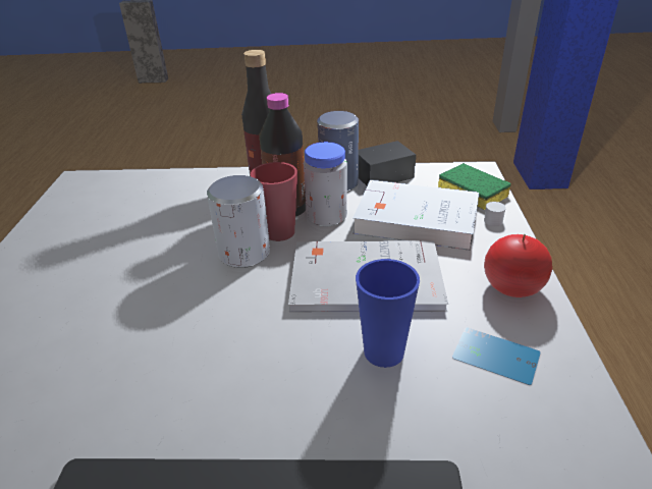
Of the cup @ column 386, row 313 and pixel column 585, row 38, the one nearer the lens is the cup @ column 386, row 313.
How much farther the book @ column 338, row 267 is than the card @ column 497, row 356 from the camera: 119 mm.
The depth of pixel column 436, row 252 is 729 mm.
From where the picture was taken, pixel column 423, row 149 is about 2452 mm away.
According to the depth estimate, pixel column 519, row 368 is 574 mm from the camera.
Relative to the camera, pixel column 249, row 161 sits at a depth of 861 mm.
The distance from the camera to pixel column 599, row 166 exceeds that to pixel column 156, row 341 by 1637 mm.
